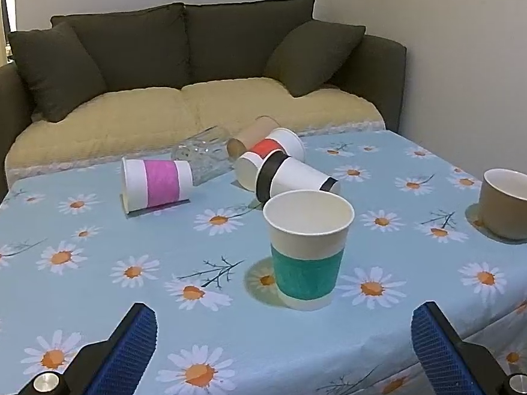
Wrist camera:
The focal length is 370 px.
Scanning this photo from bottom to top, which of the beige mug or the teal-banded paper cup do you reach last?
the beige mug

Looking from the camera, where would a wedge on the beige mug stop it from drifting sideways into the teal-banded paper cup, right or left?
left

Seen from the camera, does reaching the teal-banded paper cup from its left put the hand between the beige mug and the teal-banded paper cup?
no

A graduated filter darkens the photo progressively toward its bottom edge. Which of the teal-banded paper cup or the beige mug gets darkened more?
the teal-banded paper cup

